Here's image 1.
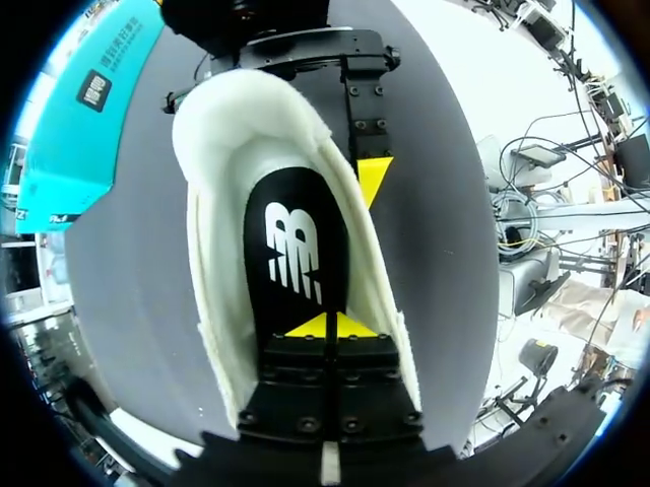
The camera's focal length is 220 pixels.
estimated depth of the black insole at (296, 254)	117 millimeters.
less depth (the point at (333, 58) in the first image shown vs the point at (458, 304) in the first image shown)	The point at (333, 58) in the first image shown.
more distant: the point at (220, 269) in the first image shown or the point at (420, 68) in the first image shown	The point at (420, 68) in the first image shown.
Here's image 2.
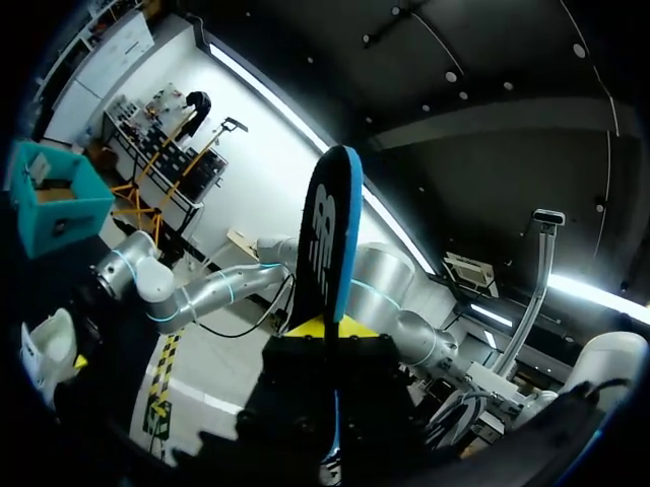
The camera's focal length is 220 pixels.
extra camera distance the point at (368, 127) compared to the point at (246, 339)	878 millimeters.
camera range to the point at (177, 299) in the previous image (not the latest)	159 millimeters.
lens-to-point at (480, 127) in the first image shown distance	895 millimeters.
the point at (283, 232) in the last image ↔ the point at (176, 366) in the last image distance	2392 millimeters.
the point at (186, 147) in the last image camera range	2170 millimeters.
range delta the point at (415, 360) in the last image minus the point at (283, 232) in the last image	-2742 millimeters.
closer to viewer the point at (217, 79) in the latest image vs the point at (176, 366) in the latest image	The point at (176, 366) in the latest image.
